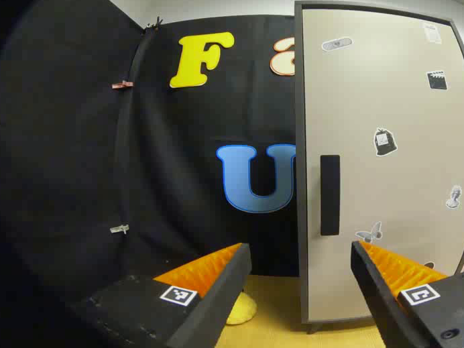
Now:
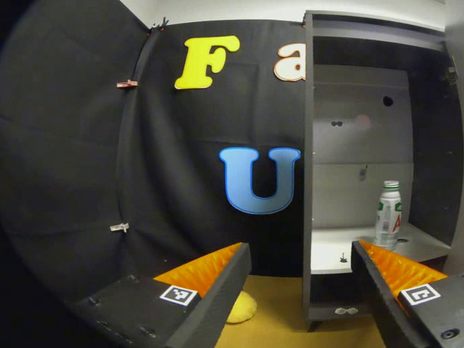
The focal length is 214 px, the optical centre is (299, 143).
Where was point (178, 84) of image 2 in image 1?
[173, 83]
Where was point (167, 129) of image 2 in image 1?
[164, 129]
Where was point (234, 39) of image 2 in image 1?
[228, 35]
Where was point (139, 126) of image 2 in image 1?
[136, 126]
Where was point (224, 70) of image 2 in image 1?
[219, 67]
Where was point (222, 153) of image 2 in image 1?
[219, 151]
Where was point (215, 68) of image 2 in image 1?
[210, 65]
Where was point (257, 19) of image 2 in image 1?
[253, 15]
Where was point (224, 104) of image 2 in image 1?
[220, 101]
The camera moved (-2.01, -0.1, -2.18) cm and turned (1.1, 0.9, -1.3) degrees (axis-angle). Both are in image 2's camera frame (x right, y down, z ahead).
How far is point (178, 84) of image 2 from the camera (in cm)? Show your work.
In image 1: (173, 83)
Lens distortion: too large to triangulate
Depth by eye ≈ 80.2 cm
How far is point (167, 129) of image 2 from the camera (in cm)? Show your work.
In image 1: (164, 129)
Lens distortion: too large to triangulate
Depth by eye ≈ 76.6 cm
